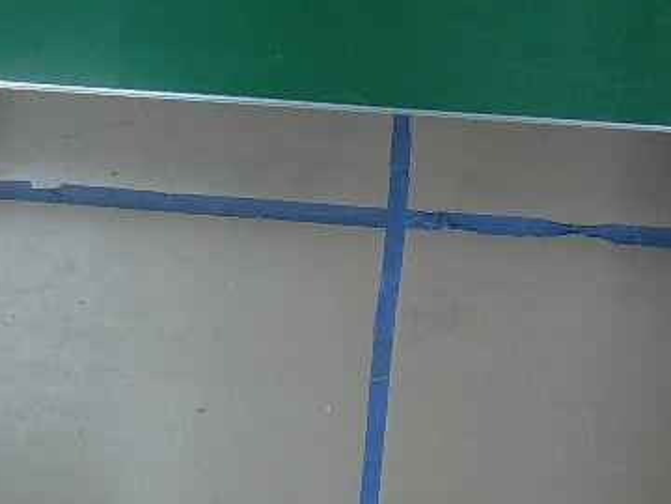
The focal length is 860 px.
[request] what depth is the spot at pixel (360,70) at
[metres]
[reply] Maybe 0.373 metres.
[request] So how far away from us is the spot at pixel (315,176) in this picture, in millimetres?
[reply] Roughly 451 millimetres.
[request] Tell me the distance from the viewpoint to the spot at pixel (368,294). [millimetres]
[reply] The depth is 457 millimetres.
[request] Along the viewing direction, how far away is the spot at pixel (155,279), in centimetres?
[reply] Estimated at 45.5 centimetres.
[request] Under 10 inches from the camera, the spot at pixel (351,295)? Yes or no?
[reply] No
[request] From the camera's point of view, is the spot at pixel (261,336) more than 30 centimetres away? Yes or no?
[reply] Yes
